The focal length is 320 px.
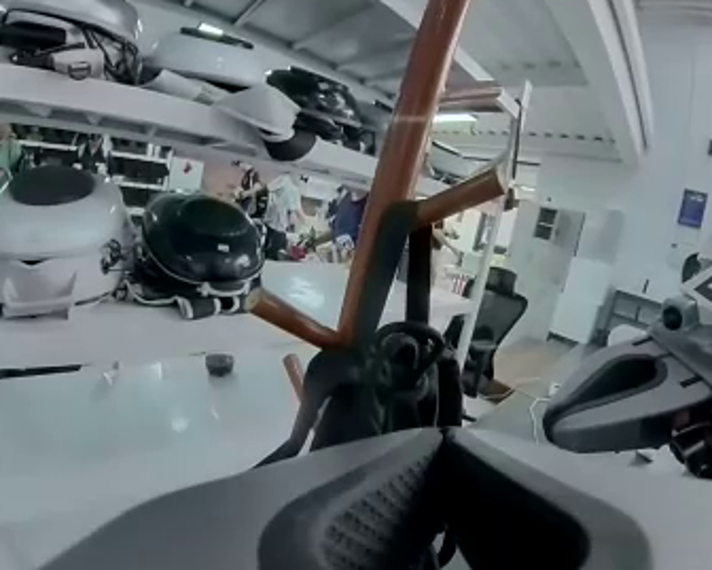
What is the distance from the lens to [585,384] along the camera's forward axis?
188mm

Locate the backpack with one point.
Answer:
(382, 380)

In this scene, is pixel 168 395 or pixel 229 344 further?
pixel 168 395

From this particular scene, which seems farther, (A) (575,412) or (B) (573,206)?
(B) (573,206)

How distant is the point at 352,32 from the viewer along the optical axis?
3.021ft

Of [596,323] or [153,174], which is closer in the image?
[596,323]

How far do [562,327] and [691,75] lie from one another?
4.038 meters

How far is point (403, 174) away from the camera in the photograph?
229 mm

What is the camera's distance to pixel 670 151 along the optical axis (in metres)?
2.627

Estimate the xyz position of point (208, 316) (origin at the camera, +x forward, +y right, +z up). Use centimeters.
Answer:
(74.1, -33.8, -7.2)

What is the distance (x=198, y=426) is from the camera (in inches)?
37.29

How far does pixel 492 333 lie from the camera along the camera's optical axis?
2.060m

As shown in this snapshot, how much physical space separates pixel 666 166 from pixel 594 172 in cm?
99.3

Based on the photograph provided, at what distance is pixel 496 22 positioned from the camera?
1787 mm

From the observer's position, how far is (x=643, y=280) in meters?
3.015

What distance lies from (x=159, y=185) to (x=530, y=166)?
593.0 cm

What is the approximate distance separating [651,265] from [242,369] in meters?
4.500

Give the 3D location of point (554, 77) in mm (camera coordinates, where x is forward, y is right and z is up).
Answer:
(2144, 1642, 1879)
